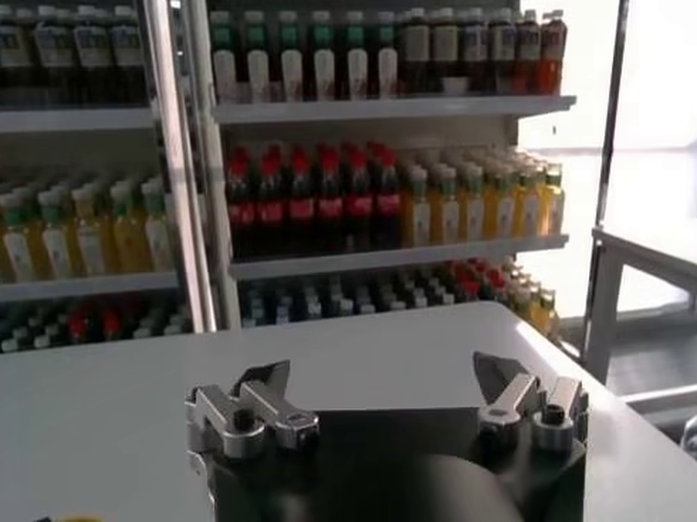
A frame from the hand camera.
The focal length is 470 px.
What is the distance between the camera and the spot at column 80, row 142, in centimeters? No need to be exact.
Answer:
Around 134 cm.
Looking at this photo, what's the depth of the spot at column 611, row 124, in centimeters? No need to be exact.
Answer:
Around 106 cm.
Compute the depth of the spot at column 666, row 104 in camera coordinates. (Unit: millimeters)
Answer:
Around 1864 mm.
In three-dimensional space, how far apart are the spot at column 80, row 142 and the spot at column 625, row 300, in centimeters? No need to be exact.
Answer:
Around 235 cm.
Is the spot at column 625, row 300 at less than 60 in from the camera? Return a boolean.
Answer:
False
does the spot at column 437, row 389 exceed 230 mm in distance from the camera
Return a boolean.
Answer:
True
